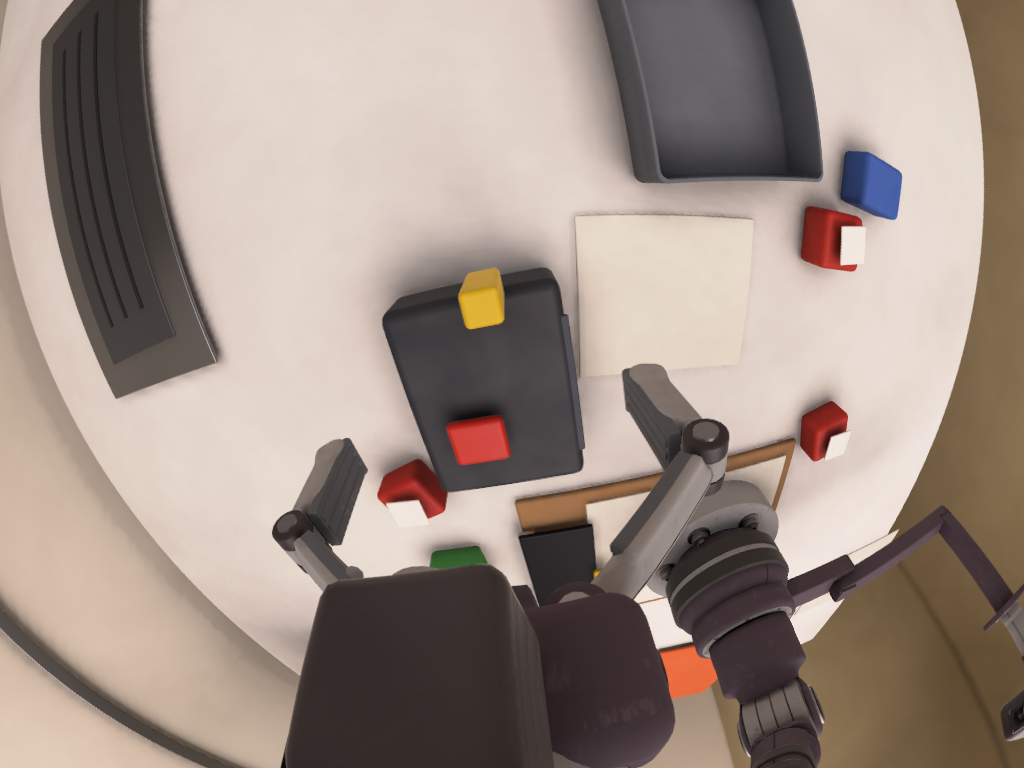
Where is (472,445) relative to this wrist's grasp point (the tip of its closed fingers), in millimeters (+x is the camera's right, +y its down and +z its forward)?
(-19, 30, 144)

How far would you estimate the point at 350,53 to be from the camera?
0.20 m

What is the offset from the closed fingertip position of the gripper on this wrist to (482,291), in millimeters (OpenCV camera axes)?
(-5, -57, 57)

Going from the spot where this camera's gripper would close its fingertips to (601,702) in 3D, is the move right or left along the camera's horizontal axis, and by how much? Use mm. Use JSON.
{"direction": "right", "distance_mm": 20}

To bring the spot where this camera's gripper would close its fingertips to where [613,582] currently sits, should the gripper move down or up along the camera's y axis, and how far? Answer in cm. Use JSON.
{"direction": "down", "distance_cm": 2.4}

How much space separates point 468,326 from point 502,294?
3.4cm

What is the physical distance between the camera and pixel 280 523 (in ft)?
0.30

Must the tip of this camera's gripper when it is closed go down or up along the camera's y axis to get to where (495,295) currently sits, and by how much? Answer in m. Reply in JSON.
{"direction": "up", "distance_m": 0.055}

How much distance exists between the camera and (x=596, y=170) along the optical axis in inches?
9.72

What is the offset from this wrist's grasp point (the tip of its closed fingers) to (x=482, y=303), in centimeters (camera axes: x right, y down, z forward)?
(-0.5, -5.1, 5.9)

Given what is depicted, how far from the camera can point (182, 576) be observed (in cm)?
55.3

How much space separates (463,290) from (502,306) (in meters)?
0.02

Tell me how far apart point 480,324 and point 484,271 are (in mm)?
45

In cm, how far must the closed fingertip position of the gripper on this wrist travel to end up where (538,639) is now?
8.5

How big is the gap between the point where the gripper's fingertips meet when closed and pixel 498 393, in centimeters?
14.4

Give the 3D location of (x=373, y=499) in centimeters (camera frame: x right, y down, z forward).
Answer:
(-14.6, 12.2, 38.7)

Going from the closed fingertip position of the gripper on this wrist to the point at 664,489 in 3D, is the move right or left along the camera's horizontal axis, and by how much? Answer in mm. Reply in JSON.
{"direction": "right", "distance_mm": 41}

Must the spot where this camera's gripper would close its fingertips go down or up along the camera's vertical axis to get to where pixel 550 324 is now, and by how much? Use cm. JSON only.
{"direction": "up", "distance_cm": 5.0}

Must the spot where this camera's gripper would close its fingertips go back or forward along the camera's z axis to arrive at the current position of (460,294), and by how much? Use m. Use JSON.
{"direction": "forward", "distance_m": 0.058}

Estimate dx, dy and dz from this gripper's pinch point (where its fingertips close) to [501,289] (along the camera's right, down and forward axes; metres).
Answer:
(0.003, -0.065, 0.086)
